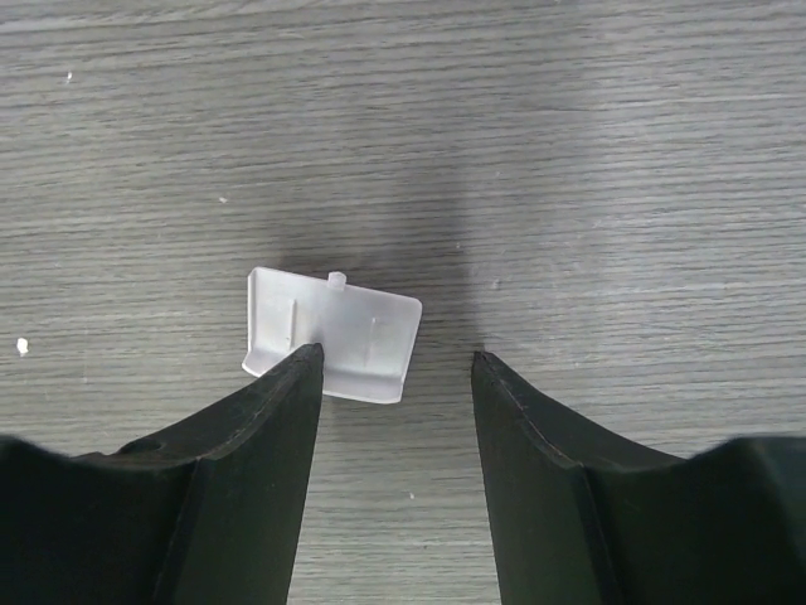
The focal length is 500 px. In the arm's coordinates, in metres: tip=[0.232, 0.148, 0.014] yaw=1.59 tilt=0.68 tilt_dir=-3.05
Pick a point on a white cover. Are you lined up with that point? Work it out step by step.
White cover: at (331, 334)
Spot straight below the gripper: (395, 361)
Offset right in the image ≈ -0.019 m
Offset up in the image ≈ 0.009 m
Image right, in the arm's axes = (cos(yaw), sin(yaw)) = (cos(1.59), sin(1.59)) = (-0.019, 1.000)
Image up, in the arm's axes = (-sin(yaw), cos(yaw)) = (-1.000, -0.019)
Move = offset right × image right + offset up × image up = -0.019 × (-0.019, 1.000) + 0.009 × (-1.000, -0.019) = (-0.009, -0.019) m
Goal = tip + move = (0.232, 0.148) + (-0.009, -0.019) = (0.223, 0.129) m
Length of the move = √((-0.009)² + (-0.019)²) = 0.021 m
Lined up (within 0.02 m)? 0.021 ≥ 0.02, so no
